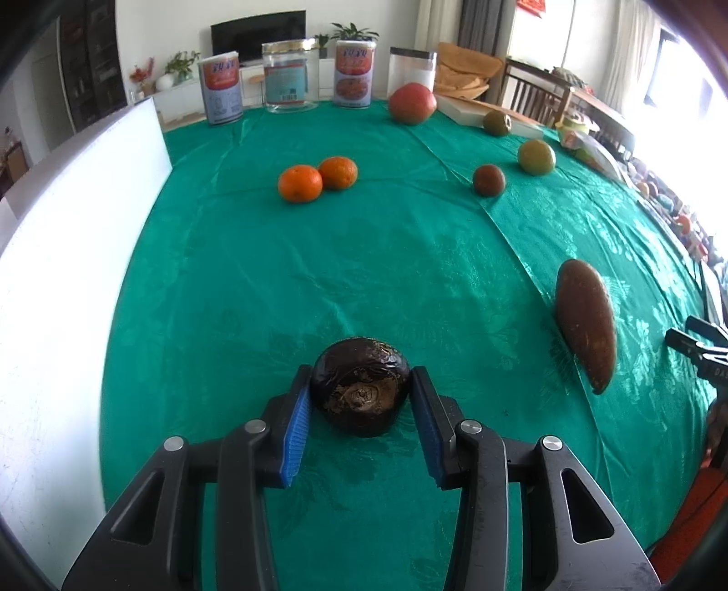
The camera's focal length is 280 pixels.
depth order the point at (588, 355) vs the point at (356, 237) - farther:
the point at (356, 237)
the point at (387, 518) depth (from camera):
9.2 cm
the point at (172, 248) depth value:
17.5 cm
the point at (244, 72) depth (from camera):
170.7 cm
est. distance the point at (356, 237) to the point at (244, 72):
269.6 cm
